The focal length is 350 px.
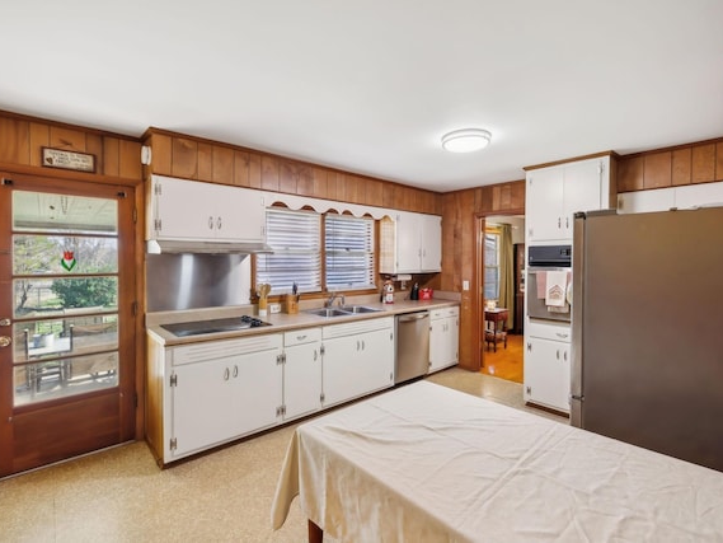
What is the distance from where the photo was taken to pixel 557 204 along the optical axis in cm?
362

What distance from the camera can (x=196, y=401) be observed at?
262 cm

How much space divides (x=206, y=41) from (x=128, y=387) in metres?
2.69

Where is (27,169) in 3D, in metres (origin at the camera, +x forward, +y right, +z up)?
(2.43, -2.36, 0.72)

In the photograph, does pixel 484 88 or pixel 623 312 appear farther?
pixel 484 88

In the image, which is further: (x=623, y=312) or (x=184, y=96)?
(x=184, y=96)

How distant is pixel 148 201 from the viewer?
2834mm

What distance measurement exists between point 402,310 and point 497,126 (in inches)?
87.0

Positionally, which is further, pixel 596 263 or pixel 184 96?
pixel 184 96

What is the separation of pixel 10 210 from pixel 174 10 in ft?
6.75

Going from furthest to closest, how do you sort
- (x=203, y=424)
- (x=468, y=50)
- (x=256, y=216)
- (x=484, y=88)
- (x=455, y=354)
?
(x=455, y=354) > (x=256, y=216) > (x=203, y=424) > (x=484, y=88) > (x=468, y=50)

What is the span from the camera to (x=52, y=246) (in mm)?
2586

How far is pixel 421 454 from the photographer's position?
4.40 feet

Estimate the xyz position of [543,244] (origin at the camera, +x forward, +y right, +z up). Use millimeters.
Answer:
(3705, 1863, 272)

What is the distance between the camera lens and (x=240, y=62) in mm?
1835

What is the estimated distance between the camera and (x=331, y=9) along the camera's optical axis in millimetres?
1444

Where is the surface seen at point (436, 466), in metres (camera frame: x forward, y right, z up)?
(1.27, 0.26, -0.69)

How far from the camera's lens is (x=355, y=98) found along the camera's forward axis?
7.35 feet

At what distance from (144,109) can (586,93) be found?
9.36 ft

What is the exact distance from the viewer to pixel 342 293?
14.3ft

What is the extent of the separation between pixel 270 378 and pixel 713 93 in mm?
3615

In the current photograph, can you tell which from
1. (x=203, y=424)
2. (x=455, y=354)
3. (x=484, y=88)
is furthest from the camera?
(x=455, y=354)

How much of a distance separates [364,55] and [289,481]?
6.74ft
